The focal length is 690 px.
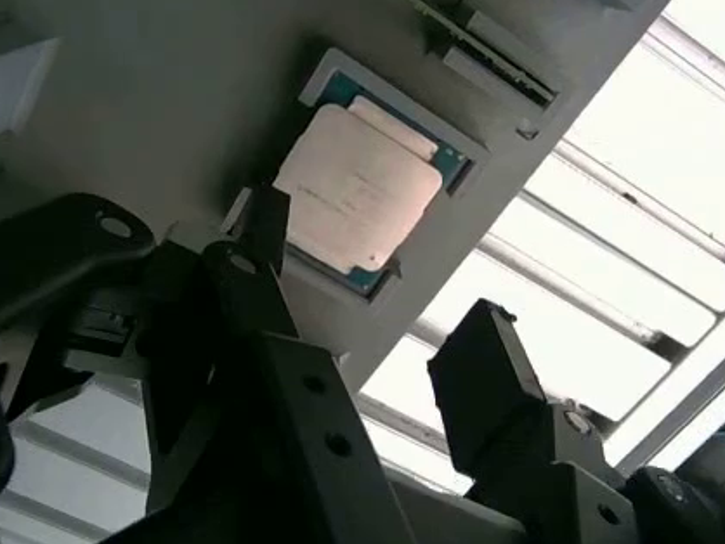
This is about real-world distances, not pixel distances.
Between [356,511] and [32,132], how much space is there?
18.5cm

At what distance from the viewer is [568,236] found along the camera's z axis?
237 mm

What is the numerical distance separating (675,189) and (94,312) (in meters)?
0.197

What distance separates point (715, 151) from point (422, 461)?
154 millimetres

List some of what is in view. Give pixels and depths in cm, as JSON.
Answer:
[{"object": "cpu", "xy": [358, 186], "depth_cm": 20.4}]

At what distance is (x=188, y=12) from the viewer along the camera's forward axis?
197 millimetres

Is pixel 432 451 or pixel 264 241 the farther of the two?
pixel 432 451

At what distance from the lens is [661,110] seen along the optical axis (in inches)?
8.67

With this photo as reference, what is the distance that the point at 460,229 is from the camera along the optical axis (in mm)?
227

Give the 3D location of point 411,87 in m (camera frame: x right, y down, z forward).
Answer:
(0.014, -0.054, 0.207)

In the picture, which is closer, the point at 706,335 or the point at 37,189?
the point at 37,189

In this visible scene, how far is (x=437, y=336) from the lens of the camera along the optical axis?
0.251m

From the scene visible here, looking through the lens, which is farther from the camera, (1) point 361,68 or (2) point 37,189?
(2) point 37,189

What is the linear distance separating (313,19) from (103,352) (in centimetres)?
13.2

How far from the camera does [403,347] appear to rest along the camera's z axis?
0.825 feet

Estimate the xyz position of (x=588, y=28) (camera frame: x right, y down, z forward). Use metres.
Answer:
(0.064, -0.069, 0.202)

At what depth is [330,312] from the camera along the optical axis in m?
0.238

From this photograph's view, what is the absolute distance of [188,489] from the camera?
9.2 centimetres
